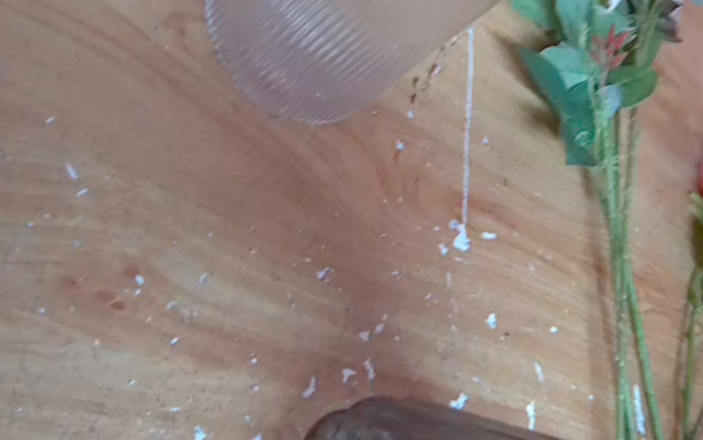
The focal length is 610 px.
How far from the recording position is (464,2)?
203 millimetres

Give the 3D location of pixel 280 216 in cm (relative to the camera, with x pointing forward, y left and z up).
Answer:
(27.4, 2.7, 0.3)

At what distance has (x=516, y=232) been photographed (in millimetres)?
347

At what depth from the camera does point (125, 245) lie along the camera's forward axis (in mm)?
242

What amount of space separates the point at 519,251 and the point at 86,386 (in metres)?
0.220

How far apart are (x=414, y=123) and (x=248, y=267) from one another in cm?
11.5

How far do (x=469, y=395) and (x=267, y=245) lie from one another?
0.412 feet

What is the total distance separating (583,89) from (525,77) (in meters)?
0.038

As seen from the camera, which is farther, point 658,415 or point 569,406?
point 658,415

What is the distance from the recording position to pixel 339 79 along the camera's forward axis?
25.2cm

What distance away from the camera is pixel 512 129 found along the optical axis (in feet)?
1.183

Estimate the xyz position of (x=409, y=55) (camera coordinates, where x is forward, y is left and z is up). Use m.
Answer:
(0.237, -0.024, 0.061)

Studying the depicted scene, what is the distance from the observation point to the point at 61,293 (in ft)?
0.753

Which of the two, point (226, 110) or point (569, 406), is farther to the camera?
point (569, 406)

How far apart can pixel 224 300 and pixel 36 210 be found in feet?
0.226

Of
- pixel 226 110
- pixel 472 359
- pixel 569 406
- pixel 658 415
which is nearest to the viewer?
pixel 226 110

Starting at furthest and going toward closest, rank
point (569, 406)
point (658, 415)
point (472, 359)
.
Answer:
point (658, 415) → point (569, 406) → point (472, 359)

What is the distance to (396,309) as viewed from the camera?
29.6 cm

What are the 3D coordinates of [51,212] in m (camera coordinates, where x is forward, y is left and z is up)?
(0.232, 0.097, 0.004)

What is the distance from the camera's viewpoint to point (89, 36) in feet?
0.808

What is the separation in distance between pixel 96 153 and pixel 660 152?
1.302 ft

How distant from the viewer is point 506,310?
33.3 centimetres
